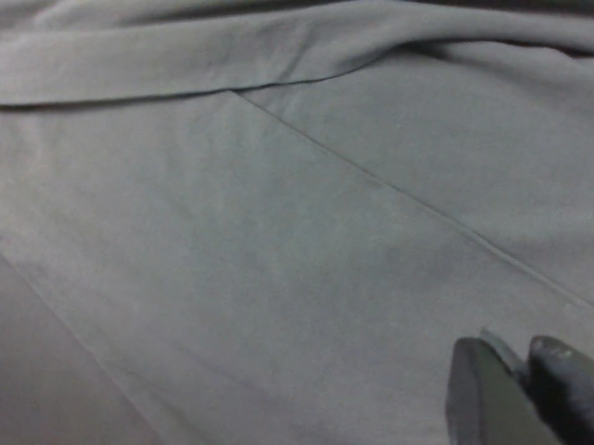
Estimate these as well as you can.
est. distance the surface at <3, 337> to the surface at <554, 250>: 31.6 cm.
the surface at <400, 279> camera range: 30.8 cm.
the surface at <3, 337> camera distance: 33.1 cm.
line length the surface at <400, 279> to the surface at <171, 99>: 17.5 cm.
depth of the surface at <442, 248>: 30.8 cm.
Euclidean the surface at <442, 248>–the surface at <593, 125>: 10.7 cm.
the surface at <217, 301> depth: 31.8 cm.
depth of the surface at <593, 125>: 31.0 cm.
